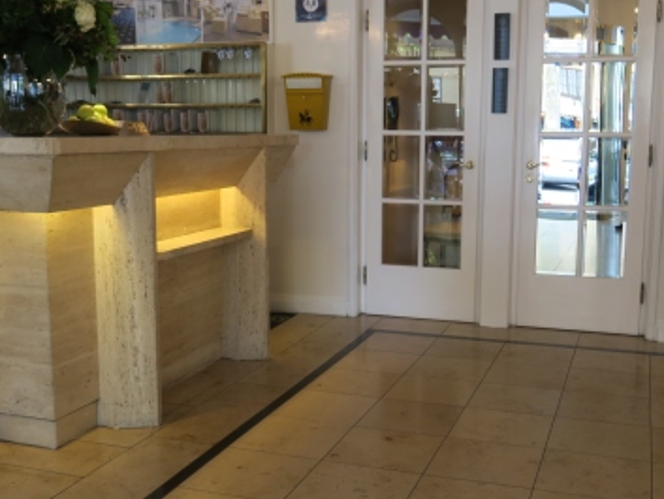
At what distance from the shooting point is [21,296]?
3.35 m

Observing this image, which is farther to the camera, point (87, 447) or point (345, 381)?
point (345, 381)

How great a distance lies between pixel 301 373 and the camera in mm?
4519

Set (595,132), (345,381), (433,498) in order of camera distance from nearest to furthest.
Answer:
1. (433,498)
2. (345,381)
3. (595,132)

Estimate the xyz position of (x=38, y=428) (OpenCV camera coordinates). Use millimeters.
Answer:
(-1188, 724, 3459)

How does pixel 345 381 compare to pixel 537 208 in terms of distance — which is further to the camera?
pixel 537 208

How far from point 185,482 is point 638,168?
11.1ft

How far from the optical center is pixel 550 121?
17.4 ft

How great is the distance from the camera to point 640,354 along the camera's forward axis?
4894mm

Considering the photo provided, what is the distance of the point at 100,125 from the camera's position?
346 cm

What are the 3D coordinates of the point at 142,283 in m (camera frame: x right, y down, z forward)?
(-0.79, 0.14, 3.56)

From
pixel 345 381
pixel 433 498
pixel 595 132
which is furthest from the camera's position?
pixel 595 132

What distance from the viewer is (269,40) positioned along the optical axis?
575 centimetres

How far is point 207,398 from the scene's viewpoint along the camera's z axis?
4130mm

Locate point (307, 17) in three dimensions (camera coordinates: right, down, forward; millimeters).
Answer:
(-161, -1527, 5645)

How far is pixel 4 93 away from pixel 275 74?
2.67m

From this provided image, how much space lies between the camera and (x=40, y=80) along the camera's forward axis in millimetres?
3339

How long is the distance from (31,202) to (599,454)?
2.40 m

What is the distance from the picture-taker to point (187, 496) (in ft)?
9.98

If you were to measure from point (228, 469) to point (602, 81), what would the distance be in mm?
3354

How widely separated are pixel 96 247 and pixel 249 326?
135cm

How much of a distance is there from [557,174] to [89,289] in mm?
3065

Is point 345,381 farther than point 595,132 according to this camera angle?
No
